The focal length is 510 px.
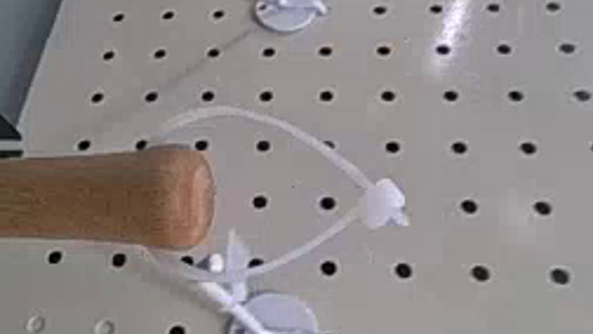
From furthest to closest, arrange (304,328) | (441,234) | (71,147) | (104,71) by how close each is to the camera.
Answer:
(104,71), (71,147), (441,234), (304,328)

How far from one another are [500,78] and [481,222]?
78 millimetres

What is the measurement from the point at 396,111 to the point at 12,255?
7.29 inches

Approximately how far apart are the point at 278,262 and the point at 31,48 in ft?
0.729

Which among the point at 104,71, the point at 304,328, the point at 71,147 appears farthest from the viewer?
the point at 104,71

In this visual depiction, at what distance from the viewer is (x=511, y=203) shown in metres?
0.223

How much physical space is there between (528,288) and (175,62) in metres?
0.191

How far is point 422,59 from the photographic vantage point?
0.862 ft

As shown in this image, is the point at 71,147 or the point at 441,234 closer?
the point at 441,234

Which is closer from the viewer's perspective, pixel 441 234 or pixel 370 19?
pixel 441 234

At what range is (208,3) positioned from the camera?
0.285 m

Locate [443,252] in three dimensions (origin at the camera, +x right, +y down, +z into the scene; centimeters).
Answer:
(5.7, 3.4, 21.1)

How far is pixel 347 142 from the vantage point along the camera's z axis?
23.7 cm

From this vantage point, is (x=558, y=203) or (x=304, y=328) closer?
(x=304, y=328)

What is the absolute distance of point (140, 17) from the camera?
280 millimetres

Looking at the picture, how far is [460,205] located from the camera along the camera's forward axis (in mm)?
222

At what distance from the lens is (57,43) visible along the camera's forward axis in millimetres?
272

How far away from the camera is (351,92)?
0.252m

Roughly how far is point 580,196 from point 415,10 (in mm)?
122

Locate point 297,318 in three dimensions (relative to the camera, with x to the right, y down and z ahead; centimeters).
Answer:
(0.0, 5.8, 19.4)

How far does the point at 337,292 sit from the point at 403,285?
0.084 ft

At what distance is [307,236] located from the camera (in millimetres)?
214

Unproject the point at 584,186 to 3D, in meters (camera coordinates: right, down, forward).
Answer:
(0.118, 0.008, 0.227)
